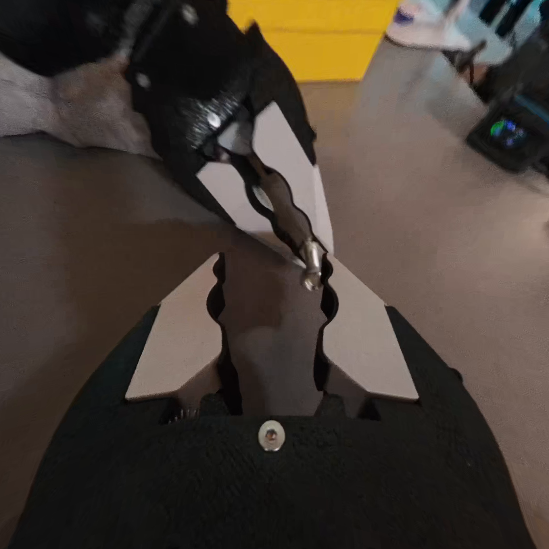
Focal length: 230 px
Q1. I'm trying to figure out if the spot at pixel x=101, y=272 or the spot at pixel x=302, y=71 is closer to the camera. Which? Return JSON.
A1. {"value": "spot at pixel x=101, y=272"}

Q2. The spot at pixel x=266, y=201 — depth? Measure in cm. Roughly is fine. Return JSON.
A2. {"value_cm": 20}

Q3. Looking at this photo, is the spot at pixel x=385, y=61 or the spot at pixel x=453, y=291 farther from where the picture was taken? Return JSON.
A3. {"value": "spot at pixel x=385, y=61"}

